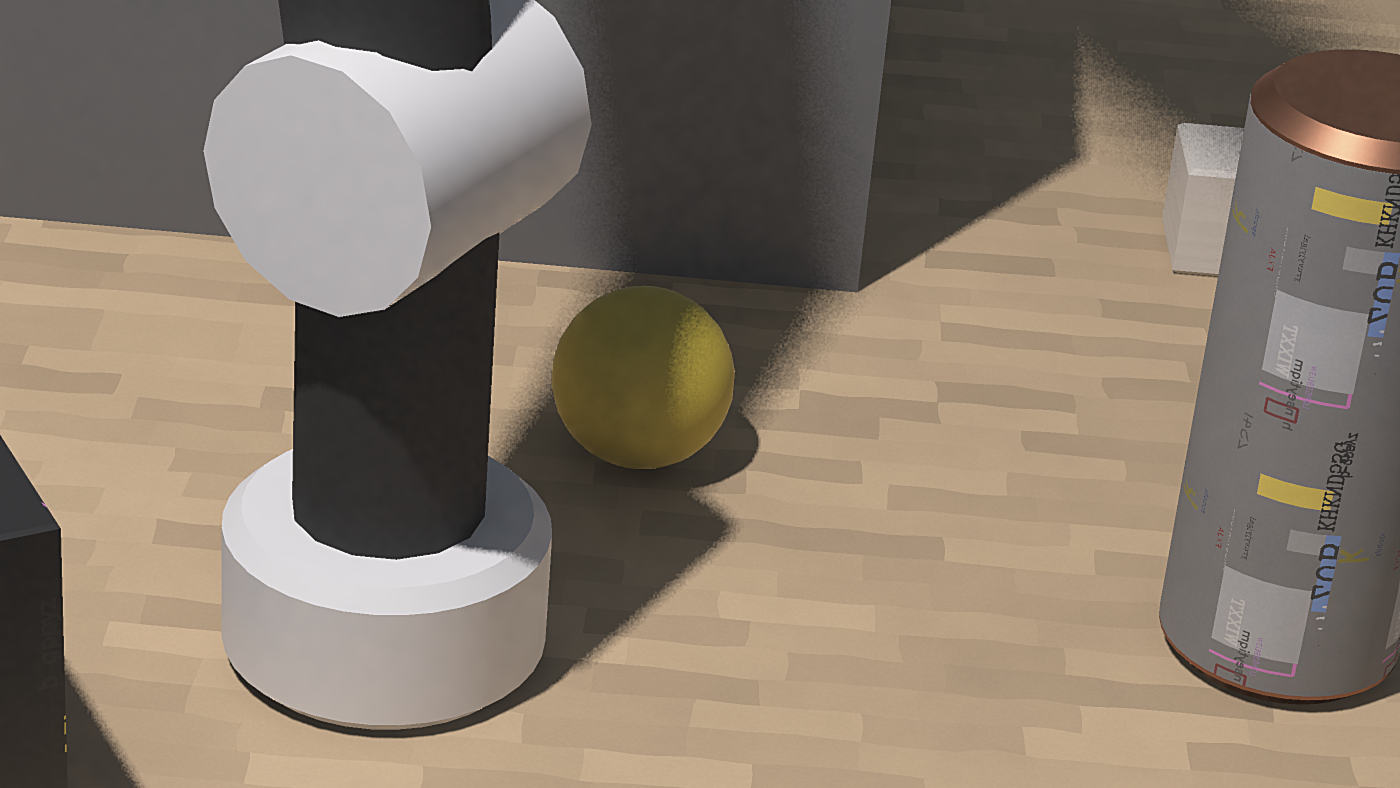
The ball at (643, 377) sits 731 millimeters from the camera.
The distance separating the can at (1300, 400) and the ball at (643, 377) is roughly 155 millimeters.
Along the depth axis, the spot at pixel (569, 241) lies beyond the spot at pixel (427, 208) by 247 millimeters.
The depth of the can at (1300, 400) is 655 millimeters.
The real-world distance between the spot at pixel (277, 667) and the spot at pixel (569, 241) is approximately 214 millimeters.
